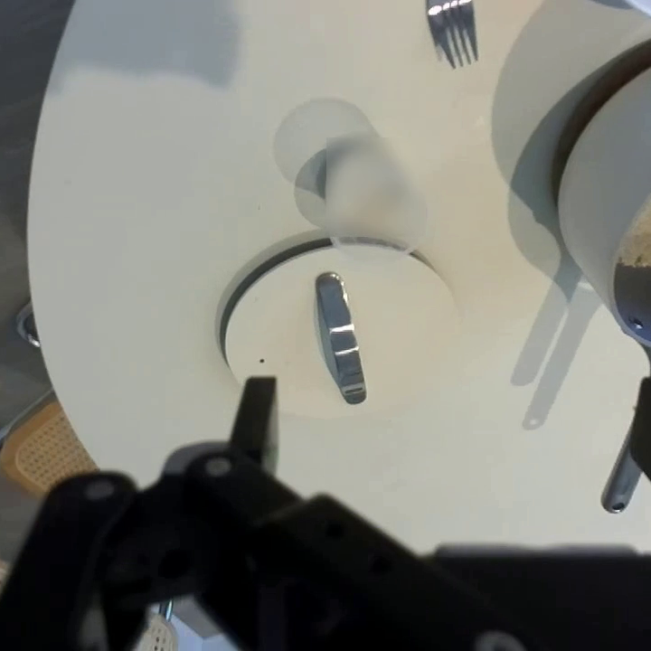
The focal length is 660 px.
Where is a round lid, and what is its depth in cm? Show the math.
Position in the image: (343, 324)
Endpoints: (223, 347), (459, 315)
Size in pixels = sqrt((459 - 223)**2 + (347 - 315)**2) = 238 px
Actual size ~ 20.7 cm
Distance from the camera = focal length * actual size / size in pixels = 660 * 20.7 / 238 = 57.4 cm
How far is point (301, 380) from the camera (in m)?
0.607
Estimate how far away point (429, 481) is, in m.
0.785
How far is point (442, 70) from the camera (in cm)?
44.9
